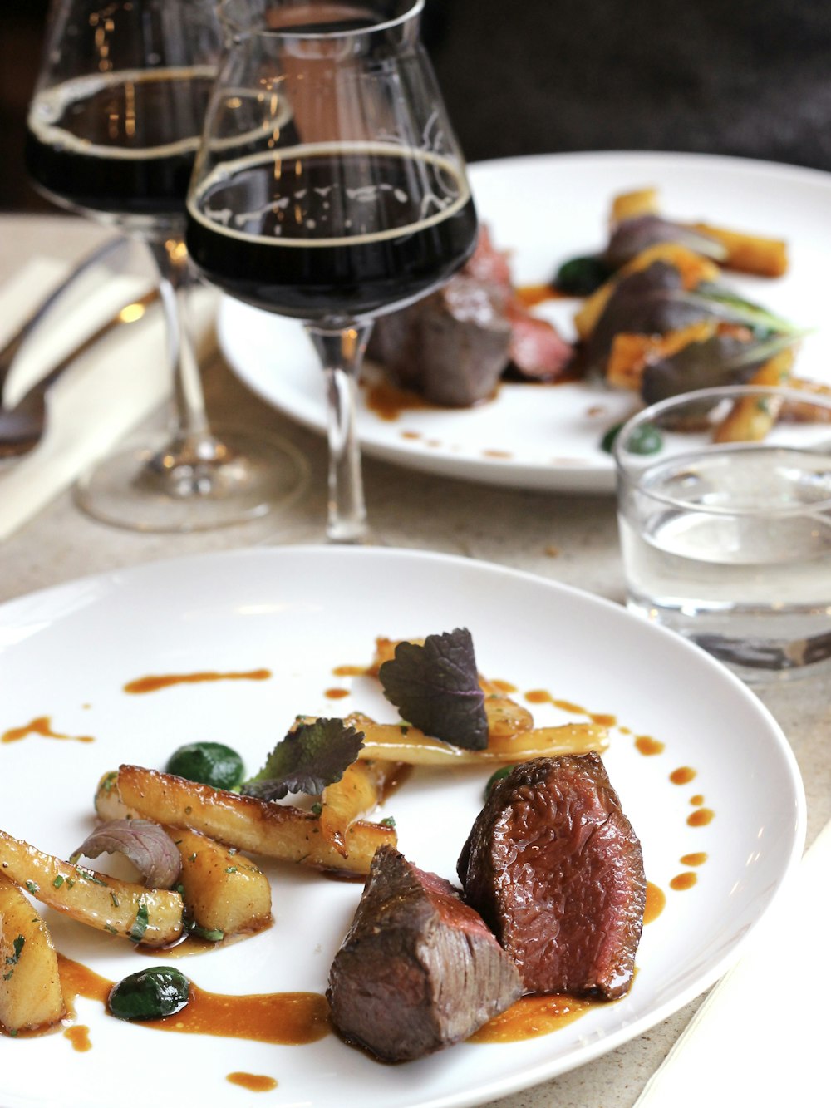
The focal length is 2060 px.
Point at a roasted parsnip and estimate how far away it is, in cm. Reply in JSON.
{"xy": [248, 821], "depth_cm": 51.3}
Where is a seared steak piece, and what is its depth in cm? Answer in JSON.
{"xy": [558, 875], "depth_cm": 48.2}
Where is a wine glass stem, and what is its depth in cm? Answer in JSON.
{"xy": [344, 426], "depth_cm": 66.2}
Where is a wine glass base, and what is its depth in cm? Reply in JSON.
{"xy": [194, 483], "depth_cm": 75.0}
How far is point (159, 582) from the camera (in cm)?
62.6
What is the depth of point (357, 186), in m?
0.592
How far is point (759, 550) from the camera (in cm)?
60.5
